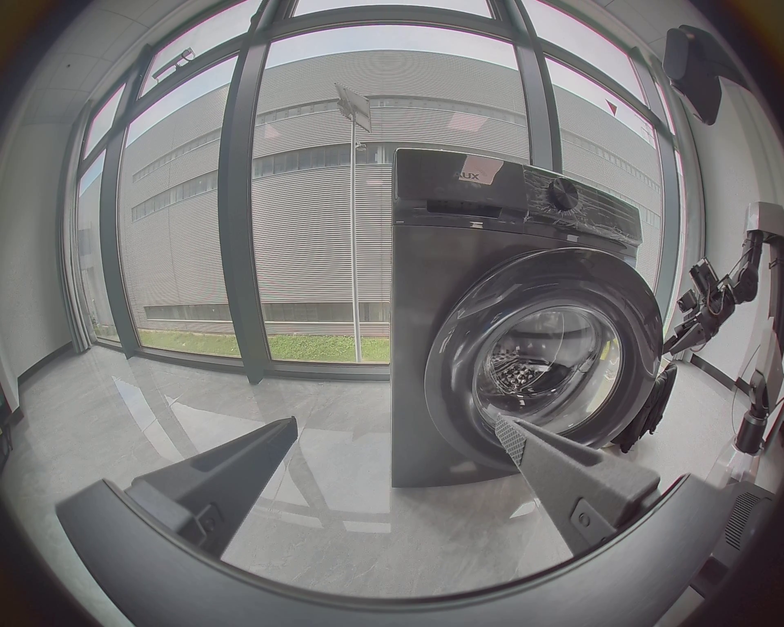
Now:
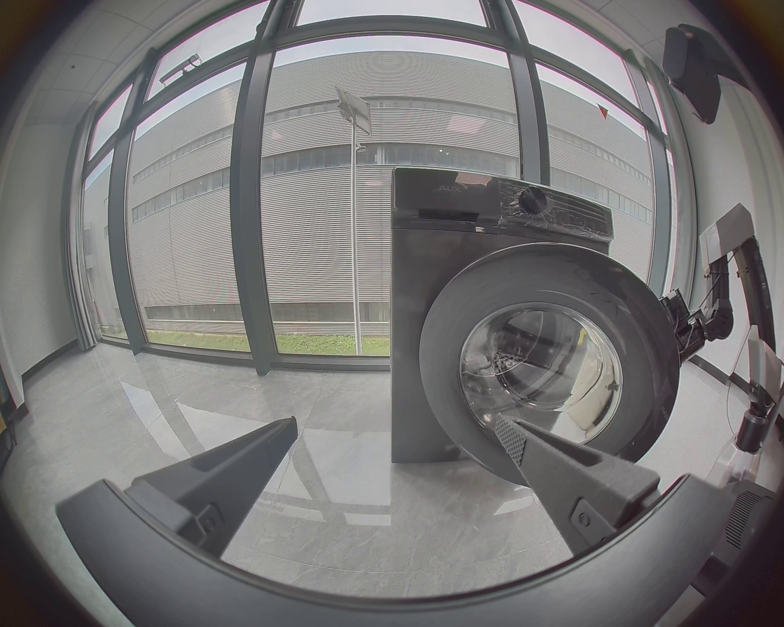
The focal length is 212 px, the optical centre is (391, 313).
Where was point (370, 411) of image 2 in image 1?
[368, 426]
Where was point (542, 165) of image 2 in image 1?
[555, 161]
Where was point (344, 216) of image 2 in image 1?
[344, 214]
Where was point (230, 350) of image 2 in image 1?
[222, 355]
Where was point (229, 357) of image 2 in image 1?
[220, 364]
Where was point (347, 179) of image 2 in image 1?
[346, 178]
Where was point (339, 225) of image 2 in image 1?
[338, 223]
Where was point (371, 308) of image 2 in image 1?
[371, 308]
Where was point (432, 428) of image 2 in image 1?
[437, 454]
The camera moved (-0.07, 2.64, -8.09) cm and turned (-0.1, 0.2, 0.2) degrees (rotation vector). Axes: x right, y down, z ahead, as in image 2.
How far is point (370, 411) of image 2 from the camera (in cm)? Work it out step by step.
In image 1: (368, 426)
Lens distortion: too large to triangulate
Depth by eye ≈ 86.8 cm
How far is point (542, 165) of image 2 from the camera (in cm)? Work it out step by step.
In image 1: (555, 161)
Lens distortion: too large to triangulate
Depth by eye ≈ 74.7 cm
